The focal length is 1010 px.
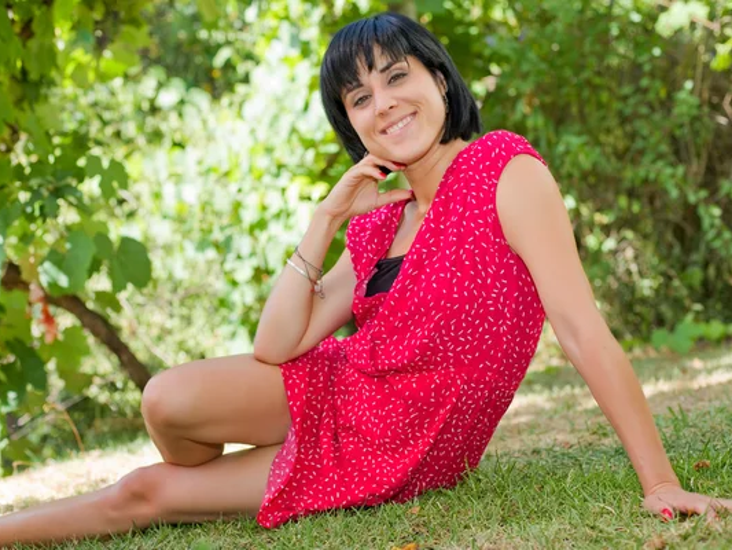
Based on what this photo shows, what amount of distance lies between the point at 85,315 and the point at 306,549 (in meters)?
2.74

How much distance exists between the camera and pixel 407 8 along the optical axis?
174 inches

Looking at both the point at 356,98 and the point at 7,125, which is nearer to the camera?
the point at 356,98

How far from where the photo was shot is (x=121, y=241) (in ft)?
11.9

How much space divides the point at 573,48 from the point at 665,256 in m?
1.41

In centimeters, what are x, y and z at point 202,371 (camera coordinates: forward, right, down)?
(242, -39, 23)

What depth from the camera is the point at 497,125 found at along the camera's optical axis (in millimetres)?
6158

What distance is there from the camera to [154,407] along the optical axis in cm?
240

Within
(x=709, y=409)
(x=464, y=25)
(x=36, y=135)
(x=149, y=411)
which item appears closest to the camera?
(x=149, y=411)

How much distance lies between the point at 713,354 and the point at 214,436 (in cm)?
371

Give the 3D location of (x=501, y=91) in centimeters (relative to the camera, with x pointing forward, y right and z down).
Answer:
(601, 81, -109)

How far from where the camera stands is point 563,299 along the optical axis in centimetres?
212

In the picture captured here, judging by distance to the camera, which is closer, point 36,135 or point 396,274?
point 396,274

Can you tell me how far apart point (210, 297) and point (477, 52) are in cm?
235

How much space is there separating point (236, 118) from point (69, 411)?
7.69 ft

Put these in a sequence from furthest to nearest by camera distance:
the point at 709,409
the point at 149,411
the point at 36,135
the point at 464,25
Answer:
the point at 464,25, the point at 36,135, the point at 709,409, the point at 149,411

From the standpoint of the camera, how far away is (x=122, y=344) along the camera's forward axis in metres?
4.75

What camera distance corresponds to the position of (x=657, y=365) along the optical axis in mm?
5206

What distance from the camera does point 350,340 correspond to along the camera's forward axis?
253 cm

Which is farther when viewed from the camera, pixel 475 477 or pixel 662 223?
pixel 662 223

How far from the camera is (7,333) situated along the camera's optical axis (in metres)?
4.11

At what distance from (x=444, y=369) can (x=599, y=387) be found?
0.40 metres

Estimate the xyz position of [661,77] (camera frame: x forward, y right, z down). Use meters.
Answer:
(6.05, 1.77, -1.18)
